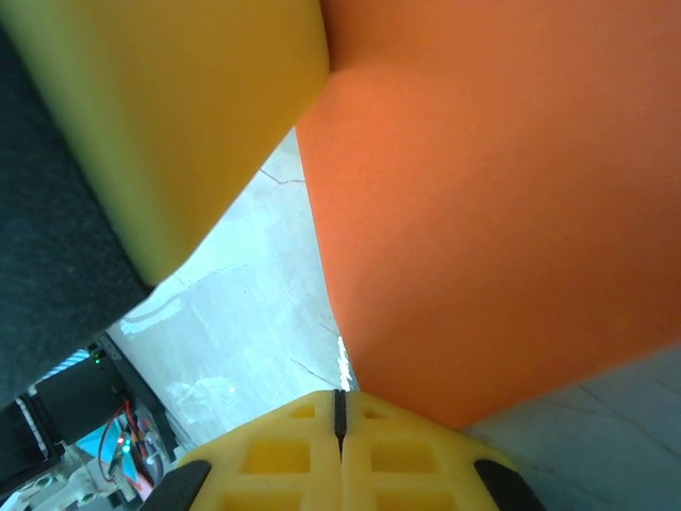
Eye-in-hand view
- Please tell me the depth of the orange sheet at (500,213) as seen from the camera.
(A) 3.0 cm
(B) 8.3 cm
(C) 5.0 cm
- (C)
- How long would a straight line from the spot at (149,479) to the orange sheet at (500,213) be?
(A) 90.5 cm
(B) 180.7 cm
(C) 45.4 cm
(D) 22.7 cm
- (C)
- Please estimate how far the spot at (143,246) lies from the spot at (537,452).
(A) 3.2 cm
(B) 1.7 cm
(C) 6.0 cm
(D) 0.9 cm
- (C)
- Could you estimate how far the spot at (116,468) is from the camera?
(A) 84.7 cm
(B) 19.1 cm
(C) 9.1 cm
(D) 40.2 cm
- (D)
